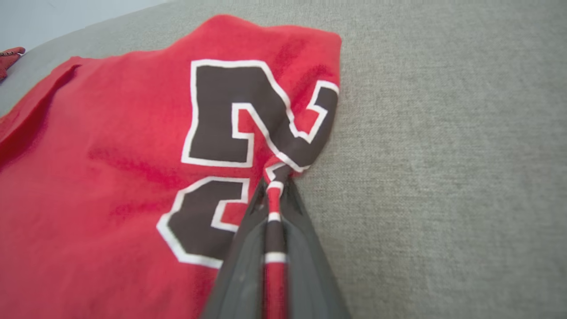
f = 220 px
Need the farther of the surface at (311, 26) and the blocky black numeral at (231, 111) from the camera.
surface at (311, 26)
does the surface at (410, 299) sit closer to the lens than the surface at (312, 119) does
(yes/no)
yes
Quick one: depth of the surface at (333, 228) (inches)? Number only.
3.4
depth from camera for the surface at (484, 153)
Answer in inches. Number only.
3.4
